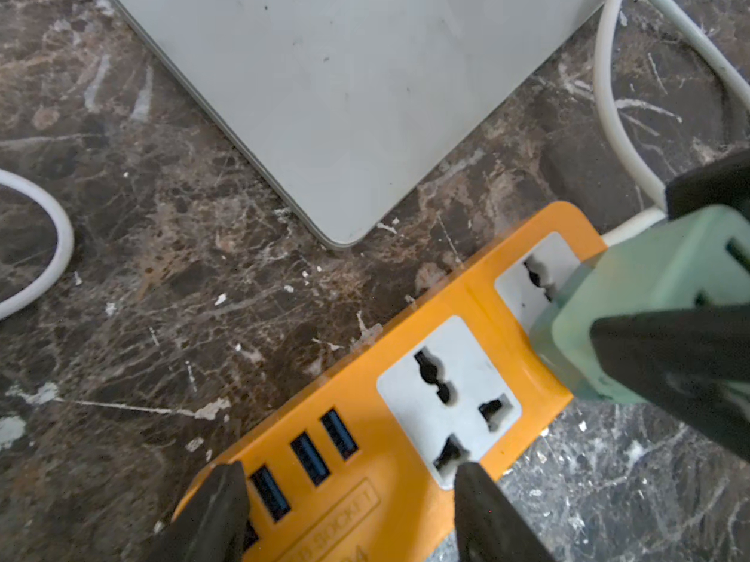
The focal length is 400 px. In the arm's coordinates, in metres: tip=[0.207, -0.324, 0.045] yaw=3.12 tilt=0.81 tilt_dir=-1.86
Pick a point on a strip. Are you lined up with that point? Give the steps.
Strip: pixel (335, 527)
Where the gripper would land, going straight down: (337, 479)
Gap right in the picture ≈ -0.001 m
Gap up in the picture ≈ -0.009 m
Picture right, in the arm's axes = (cos(yaw), sin(yaw)) = (cos(3.12), sin(3.12)) = (-1.000, 0.022)
Picture up, in the arm's axes = (-sin(yaw), cos(yaw)) = (-0.022, -1.000)
Move = gap right × picture right + gap up × picture up = -0.001 × (-1.000, 0.022) + (-0.009) × (-0.022, -1.000) = (0.001, 0.009) m
Target = tip + move = (0.207, -0.324) + (0.001, 0.009) = (0.208, -0.315) m
Length of the move = √(0.001² + 0.009²) = 0.009 m
Lined up (within 0.02 m)? 0.009 < 0.02, so yes
